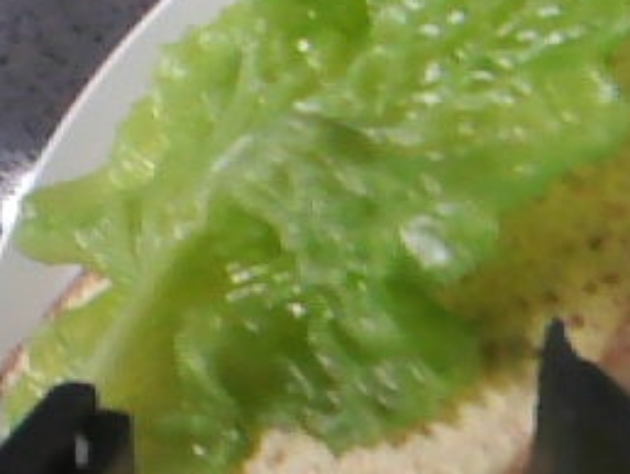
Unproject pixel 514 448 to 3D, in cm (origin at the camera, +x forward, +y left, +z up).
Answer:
(17.6, -2.8, -3.0)

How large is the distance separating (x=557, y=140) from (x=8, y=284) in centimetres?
14.6

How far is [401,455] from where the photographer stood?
0.610ft

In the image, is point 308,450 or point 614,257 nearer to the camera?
point 614,257

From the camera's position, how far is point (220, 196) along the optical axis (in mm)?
202

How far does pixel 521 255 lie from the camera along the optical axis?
0.184 meters

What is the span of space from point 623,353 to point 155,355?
0.254 feet

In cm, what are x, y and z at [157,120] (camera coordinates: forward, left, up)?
(24.8, 3.3, 2.4)

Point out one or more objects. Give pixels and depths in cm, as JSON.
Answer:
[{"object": "lettuce", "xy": [357, 138], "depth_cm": 18.6}]

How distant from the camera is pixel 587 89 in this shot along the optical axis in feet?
0.545

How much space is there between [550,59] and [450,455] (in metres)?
0.060

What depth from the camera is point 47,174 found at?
0.897ft

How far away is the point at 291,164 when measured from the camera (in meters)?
0.187

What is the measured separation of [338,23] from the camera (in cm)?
20.8

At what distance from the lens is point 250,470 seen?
20.3 cm

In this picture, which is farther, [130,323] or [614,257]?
[130,323]
